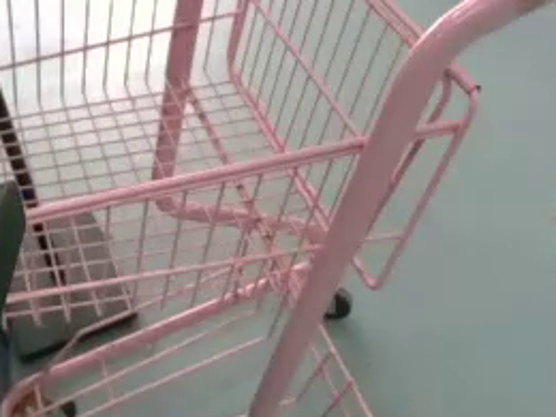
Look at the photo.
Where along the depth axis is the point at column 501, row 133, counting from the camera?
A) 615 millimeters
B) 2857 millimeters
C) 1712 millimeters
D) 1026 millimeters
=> C) 1712 millimeters
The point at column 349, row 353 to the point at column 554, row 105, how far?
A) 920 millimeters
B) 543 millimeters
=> A) 920 millimeters
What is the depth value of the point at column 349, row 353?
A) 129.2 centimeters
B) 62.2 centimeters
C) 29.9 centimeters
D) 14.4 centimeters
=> A) 129.2 centimeters
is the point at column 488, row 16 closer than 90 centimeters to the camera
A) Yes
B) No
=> A) Yes
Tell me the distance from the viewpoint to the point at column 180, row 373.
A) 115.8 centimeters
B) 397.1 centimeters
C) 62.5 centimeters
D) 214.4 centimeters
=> A) 115.8 centimeters
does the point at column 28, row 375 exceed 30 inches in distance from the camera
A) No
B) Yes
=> B) Yes
